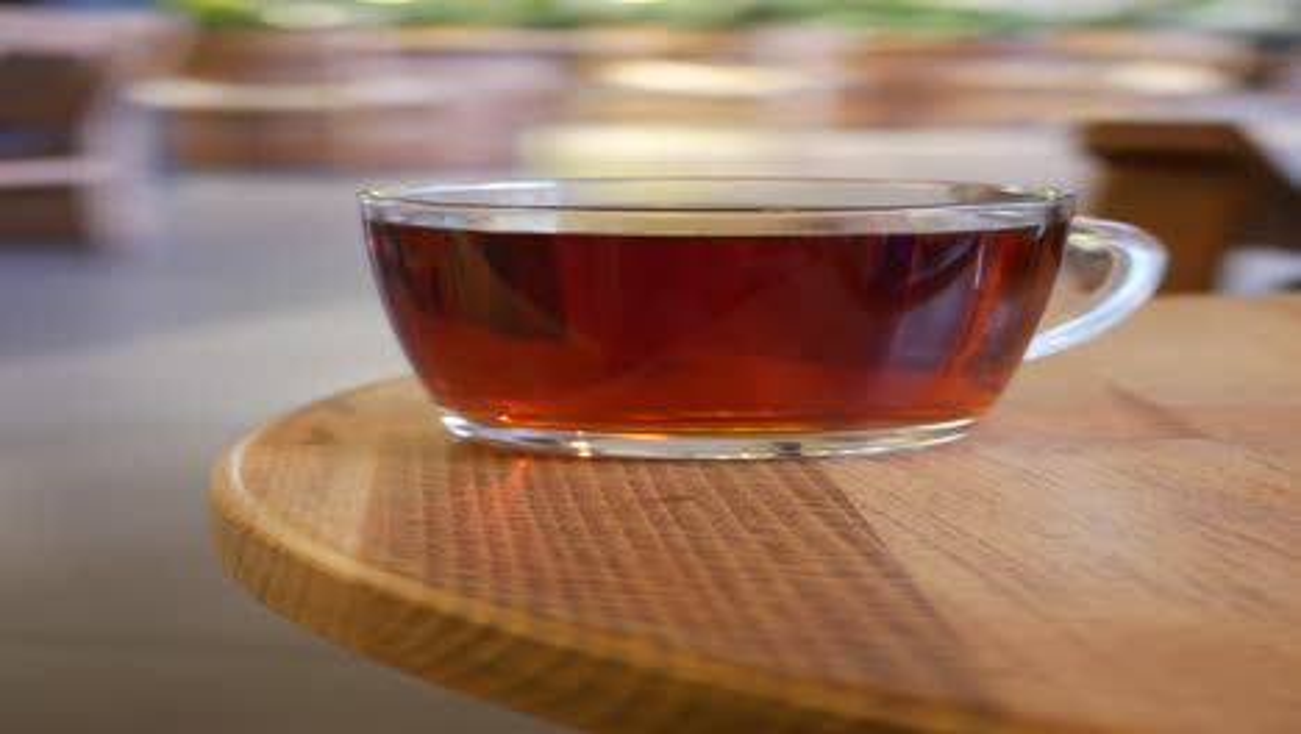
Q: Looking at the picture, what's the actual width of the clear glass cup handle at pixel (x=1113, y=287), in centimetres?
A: 1.5 cm.
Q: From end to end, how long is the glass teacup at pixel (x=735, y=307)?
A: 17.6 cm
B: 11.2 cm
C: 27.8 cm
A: B
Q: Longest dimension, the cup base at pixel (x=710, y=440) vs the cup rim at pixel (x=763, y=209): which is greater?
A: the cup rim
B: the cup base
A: A
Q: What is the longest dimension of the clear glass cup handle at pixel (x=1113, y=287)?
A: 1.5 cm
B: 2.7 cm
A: B
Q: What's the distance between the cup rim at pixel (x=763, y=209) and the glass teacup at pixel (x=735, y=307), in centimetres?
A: 1.5 cm.
